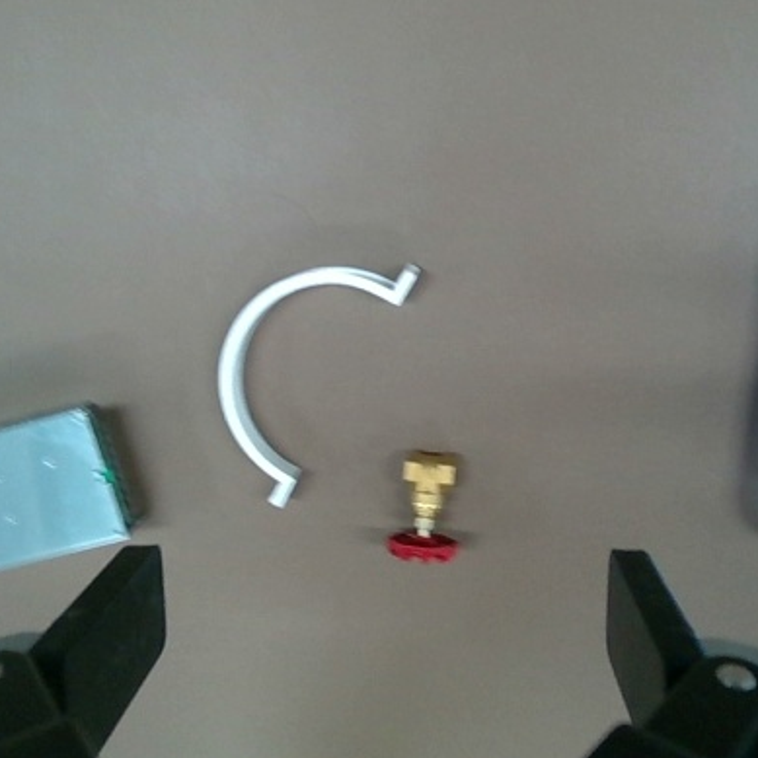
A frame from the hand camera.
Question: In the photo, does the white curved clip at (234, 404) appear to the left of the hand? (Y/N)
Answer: Y

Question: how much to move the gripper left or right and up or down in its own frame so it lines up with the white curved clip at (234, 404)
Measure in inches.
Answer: It's 5.2in left and 1.6in down in the gripper's frame.

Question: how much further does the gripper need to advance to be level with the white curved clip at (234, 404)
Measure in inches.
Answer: About 14.7in along the axis.

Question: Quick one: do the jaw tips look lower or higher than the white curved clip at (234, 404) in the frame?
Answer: The jaw tips are lower in the frame.

